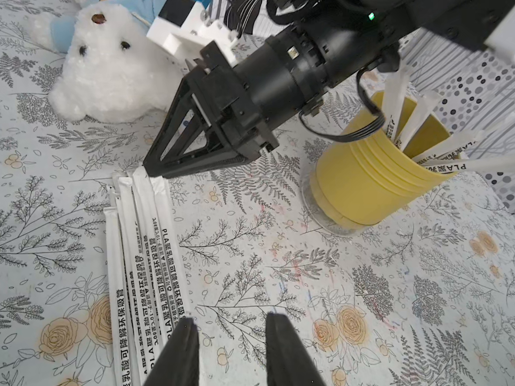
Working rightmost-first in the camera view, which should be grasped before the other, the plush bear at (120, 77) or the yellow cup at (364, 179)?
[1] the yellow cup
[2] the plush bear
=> [1]
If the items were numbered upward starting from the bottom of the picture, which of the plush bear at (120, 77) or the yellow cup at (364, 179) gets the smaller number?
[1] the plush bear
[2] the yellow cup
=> [2]
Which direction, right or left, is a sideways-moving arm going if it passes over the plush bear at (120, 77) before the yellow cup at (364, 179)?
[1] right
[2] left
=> [1]
